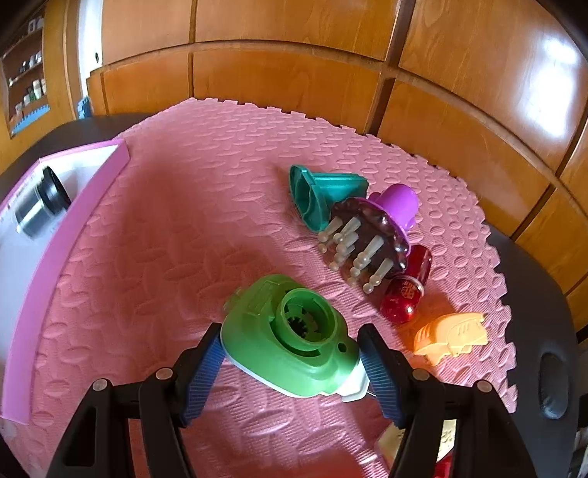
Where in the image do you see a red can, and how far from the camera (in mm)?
(407,290), 140 mm

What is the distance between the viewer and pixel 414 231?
0.731 ft

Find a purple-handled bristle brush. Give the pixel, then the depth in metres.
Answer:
(374,232), 0.131 metres

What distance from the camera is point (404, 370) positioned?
0.07 metres

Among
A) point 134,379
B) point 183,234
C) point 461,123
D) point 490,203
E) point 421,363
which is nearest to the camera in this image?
point 134,379

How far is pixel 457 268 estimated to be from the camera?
19.9cm

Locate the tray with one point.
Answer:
(65, 240)

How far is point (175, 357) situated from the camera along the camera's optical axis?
0.11 meters

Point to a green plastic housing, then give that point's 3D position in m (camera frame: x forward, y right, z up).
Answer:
(266, 302), at (0.099, -0.012, -0.027)

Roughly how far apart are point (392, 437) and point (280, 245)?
0.15 meters

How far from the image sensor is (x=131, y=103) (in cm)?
46.8

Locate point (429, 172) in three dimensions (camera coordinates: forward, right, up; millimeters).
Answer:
(329, 216, 111)

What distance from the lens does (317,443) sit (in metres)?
0.09

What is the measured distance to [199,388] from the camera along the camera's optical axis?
68mm

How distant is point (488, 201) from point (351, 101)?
1.059ft

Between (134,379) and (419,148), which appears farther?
(419,148)

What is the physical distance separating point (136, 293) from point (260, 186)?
0.15 meters

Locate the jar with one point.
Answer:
(42, 205)

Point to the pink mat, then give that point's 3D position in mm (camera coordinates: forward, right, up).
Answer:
(162,263), at (153, -96, -16)

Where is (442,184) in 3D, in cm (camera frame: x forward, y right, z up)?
(31.5, 23.2, 9.2)

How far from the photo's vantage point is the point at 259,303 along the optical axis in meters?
0.10

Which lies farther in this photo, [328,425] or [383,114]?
[383,114]

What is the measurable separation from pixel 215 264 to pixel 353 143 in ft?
0.91
